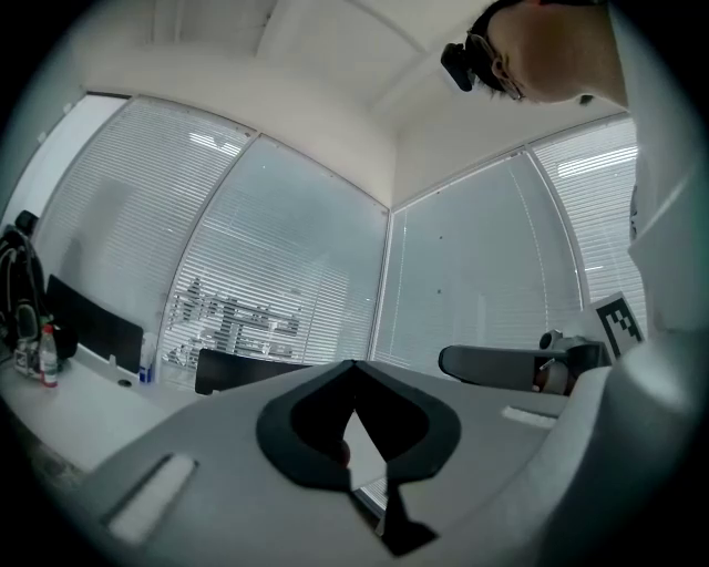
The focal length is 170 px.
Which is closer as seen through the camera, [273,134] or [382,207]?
[273,134]

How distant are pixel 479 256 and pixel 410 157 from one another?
1.296 m

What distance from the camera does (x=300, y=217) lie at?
3.077 feet

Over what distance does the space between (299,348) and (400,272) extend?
80.1cm

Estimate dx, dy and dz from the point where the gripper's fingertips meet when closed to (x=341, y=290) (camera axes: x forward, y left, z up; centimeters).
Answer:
(93.9, 9.0, -0.8)

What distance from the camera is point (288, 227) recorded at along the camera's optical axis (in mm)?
889

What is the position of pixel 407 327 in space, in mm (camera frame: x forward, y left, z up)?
(966, -316, -280)

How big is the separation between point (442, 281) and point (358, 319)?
577 mm

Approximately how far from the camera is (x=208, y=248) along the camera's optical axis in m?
0.644

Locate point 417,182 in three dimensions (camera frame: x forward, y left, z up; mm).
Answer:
(1245, -526, 837)

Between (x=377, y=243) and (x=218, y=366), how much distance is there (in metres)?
1.254

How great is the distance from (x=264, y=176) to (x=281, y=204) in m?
0.210

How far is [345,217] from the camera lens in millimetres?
1122

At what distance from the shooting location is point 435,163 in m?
1.128

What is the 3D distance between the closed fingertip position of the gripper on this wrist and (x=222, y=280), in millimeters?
852

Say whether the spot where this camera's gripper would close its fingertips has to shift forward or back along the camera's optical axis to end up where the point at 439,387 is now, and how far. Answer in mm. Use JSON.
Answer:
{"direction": "back", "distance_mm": 48}

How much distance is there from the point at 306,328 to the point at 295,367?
8.55 inches

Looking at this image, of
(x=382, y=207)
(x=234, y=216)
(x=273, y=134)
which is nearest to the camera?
(x=234, y=216)

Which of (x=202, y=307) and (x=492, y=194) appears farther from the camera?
(x=492, y=194)

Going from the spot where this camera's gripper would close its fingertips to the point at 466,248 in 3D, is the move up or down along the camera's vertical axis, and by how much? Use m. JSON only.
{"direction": "up", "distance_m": 0.229}

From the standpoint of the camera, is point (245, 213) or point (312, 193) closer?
point (245, 213)

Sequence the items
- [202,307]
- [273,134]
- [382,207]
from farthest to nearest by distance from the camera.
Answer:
[382,207] → [273,134] → [202,307]

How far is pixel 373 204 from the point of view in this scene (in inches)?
51.50

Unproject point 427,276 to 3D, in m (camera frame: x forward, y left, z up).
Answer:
(0.958, -0.434, 0.028)

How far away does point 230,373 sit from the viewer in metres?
0.614

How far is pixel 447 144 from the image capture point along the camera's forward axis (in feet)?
3.525

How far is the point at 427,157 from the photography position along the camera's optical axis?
4.020 feet
